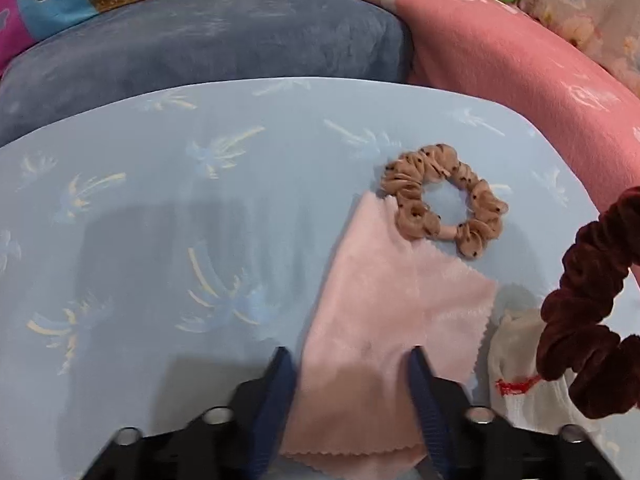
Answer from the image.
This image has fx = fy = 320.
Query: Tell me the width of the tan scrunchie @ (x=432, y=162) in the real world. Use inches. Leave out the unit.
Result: 2.7
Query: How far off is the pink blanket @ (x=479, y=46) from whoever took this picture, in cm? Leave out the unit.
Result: 35.1
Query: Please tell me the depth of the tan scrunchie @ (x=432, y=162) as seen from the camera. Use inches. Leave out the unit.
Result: 7.0
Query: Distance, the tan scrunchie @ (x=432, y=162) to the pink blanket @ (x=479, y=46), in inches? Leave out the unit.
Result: 13.3
